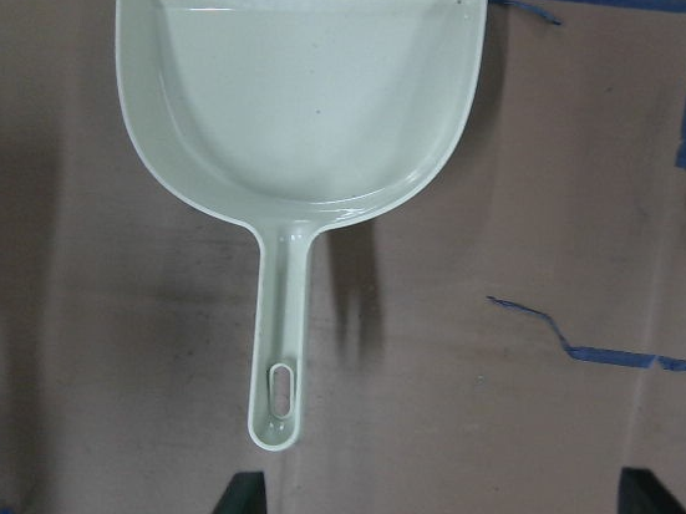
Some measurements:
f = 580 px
(1) From the camera's view, if the gripper moved a little leftward, would the space between it and the pale green dustpan get smaller or larger? Return JSON.
Solution: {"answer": "smaller"}
(2) To crop the handle out of the photo while keeping the pale green dustpan, which edge should you trim from: bottom or top? Return JSON.
Solution: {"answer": "bottom"}
